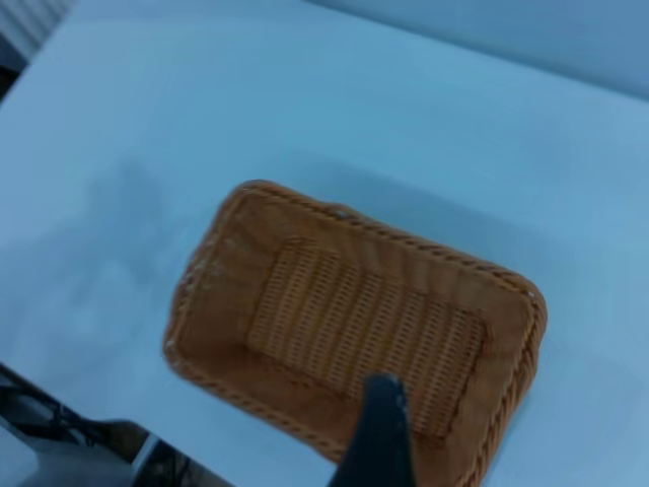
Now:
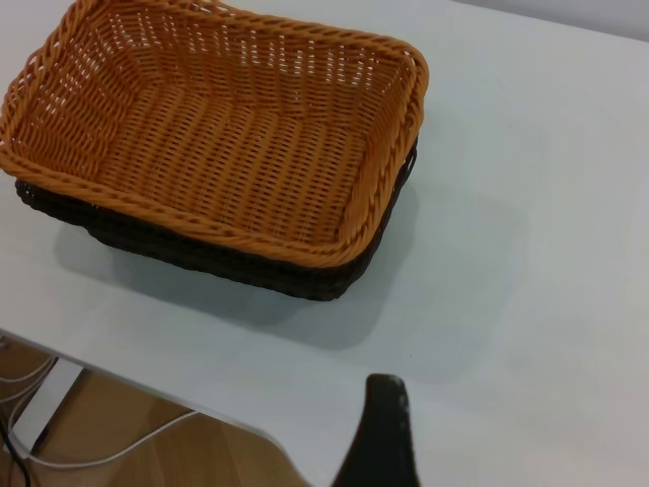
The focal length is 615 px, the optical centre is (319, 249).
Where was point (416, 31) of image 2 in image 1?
[555, 156]
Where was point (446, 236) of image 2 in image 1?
[559, 421]
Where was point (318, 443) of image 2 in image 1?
out of view
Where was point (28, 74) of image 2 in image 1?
[188, 274]
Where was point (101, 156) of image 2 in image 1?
[247, 318]
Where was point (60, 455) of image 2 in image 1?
hidden
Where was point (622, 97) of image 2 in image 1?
out of view
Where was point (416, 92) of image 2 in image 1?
[531, 341]
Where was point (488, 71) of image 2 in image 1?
[628, 216]
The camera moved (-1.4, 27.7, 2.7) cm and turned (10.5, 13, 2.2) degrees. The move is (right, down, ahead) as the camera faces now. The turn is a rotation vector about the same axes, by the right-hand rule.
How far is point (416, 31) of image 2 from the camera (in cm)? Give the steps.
Match in image 1: (555, 156)
Lens distortion: small
Corrected for the turn = (555, 156) rotated by (-10.5, -13, -2.2) degrees = (402, 266)
Shift in y = 266 - 31 = 235 px
Pixels from centre = 266 - 249 = 17 px
Depth = (focal length × move down - pixels from centre × move ahead) / shift = (615 × 27.7 - 17 × 2.7) / 235 = (17035.5 - 45.9) / 235 = 16989.6 / 235 = 72.3 cm
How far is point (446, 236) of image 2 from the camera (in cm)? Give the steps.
Match in image 1: (559, 421)
Lens distortion: small
Corrected for the turn = (559, 421) rotated by (-10.5, -13, -2.2) degrees = (428, 528)
Shift in y = 528 - 236 = 292 px
Pixels from centre = 528 - 249 = 279 px
Depth = (focal length × move down - pixels from centre × move ahead) / shift = (615 × 27.7 - 279 × 2.7) / 292 = (17035.5 - 753.3) / 292 = 16282.2 / 292 = 55.8 cm
